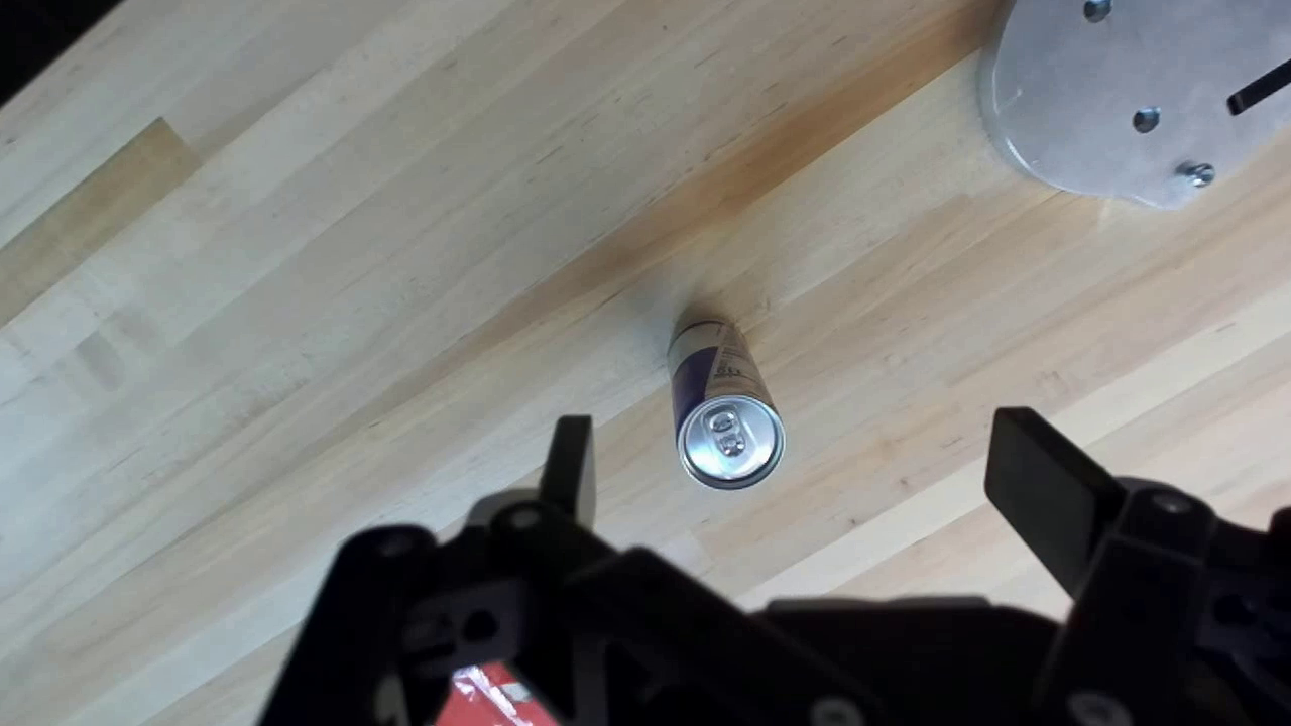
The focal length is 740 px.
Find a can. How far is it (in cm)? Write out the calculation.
Pixel: (723, 411)
Endpoints: (674, 408), (771, 399)
Size in pixels = sqrt((771 - 674)^2 + (408 - 399)^2) = 97 px
Actual size: about 4.7 cm
Distance = focal length * actual size / size in pixels = 740 * 4.7 / 97 = 35.9 cm
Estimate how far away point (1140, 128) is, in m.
0.416
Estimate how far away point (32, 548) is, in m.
0.507
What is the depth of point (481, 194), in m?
0.433
